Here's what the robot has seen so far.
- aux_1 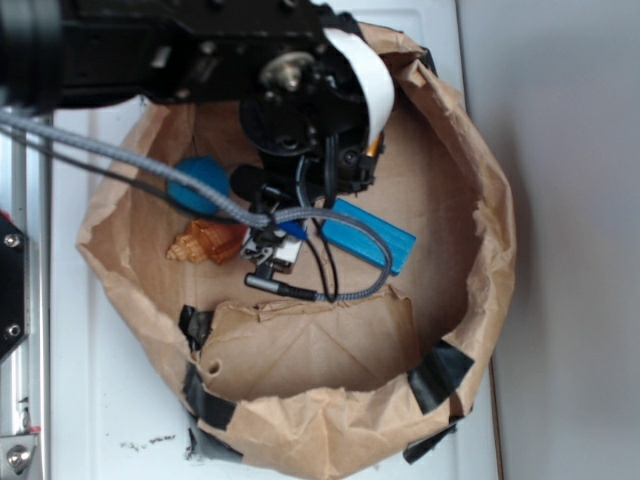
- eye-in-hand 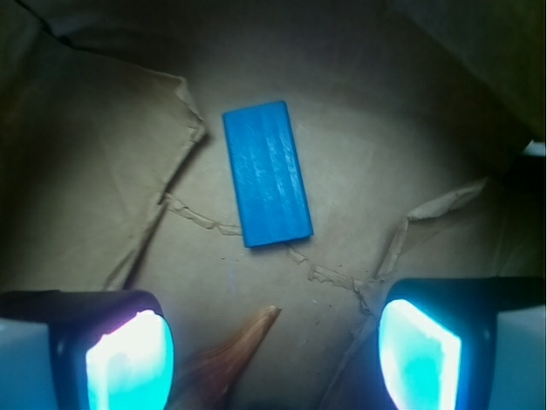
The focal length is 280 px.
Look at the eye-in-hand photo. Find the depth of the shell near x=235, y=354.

~12.2 cm

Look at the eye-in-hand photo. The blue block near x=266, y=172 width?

~2.9 cm

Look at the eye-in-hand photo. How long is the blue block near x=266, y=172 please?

~6.1 cm

